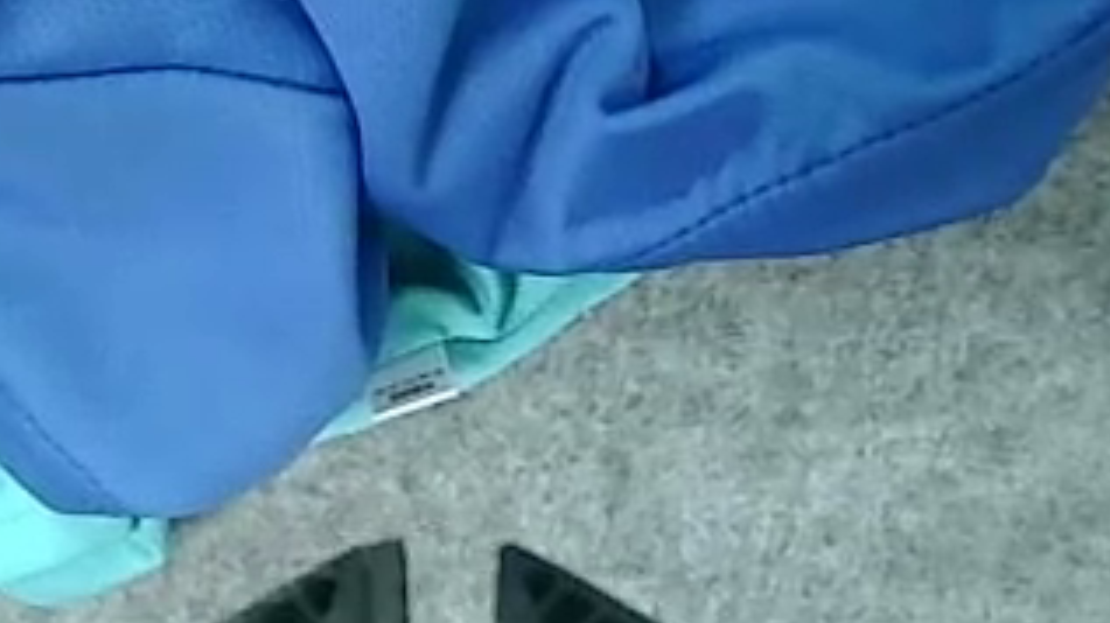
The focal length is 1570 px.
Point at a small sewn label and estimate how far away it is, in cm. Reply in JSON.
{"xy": [414, 383], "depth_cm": 23.6}
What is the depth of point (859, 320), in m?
0.246
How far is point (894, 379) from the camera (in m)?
0.247
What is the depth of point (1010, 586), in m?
0.248
